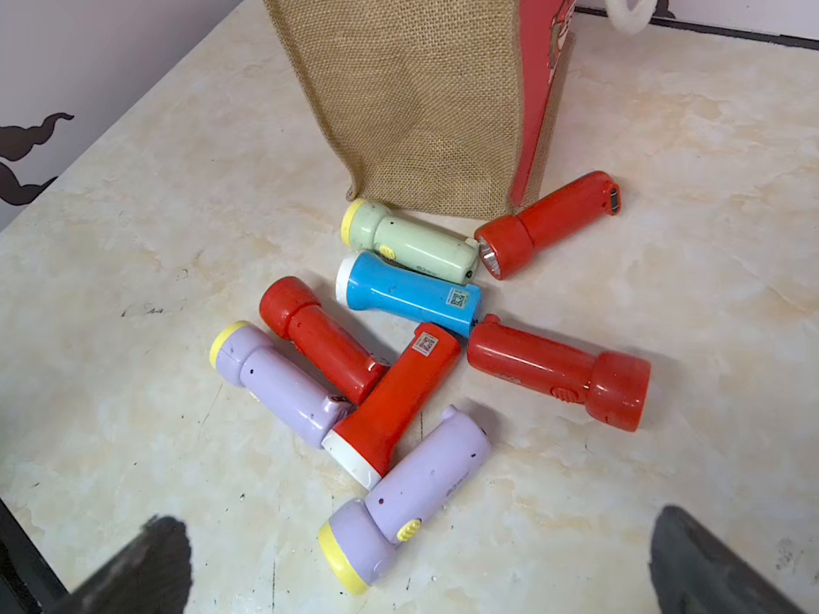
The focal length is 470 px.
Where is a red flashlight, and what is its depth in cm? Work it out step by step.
Position in the image: (603, 383)
Edges: (469, 340), (645, 399)
Apparent span = √((645 - 469)² + (399 - 340)²) = 186 px
True span ≈ 12.1 cm
Depth = focal length · true span / apparent span = 470 · 12.1 / 186 = 30.6 cm
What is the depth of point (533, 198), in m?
0.438
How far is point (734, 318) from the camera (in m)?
0.351
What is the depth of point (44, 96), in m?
0.633
